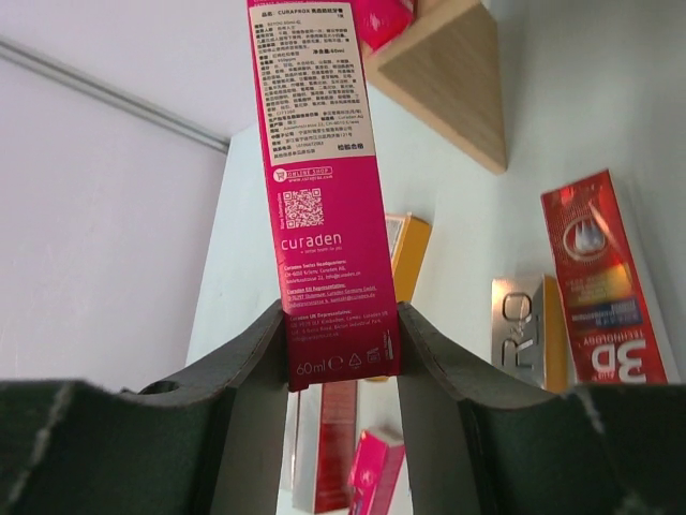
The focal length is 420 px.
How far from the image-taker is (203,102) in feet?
2.80

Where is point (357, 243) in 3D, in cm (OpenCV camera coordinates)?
(0.3, -0.5, 13.2)

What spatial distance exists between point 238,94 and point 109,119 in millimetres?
279

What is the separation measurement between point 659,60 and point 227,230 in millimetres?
748

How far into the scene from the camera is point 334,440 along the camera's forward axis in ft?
1.55

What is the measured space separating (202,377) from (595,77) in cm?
44.3

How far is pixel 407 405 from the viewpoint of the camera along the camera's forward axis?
0.11 meters

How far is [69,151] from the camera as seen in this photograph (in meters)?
0.80

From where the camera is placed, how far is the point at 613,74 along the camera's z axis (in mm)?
373

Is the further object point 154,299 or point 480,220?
point 154,299

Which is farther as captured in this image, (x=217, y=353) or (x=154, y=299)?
(x=154, y=299)

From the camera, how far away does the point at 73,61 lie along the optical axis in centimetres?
76.9

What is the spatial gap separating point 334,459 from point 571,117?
431mm

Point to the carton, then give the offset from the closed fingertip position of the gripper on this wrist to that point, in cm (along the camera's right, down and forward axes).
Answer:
(319, 182), offset (-0.7, -4.1, -1.8)

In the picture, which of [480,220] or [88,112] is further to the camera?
[88,112]

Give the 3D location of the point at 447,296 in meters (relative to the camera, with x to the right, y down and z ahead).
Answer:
(0.106, 0.039, 0.447)

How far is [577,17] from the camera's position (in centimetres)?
41.3

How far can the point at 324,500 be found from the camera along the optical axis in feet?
1.48
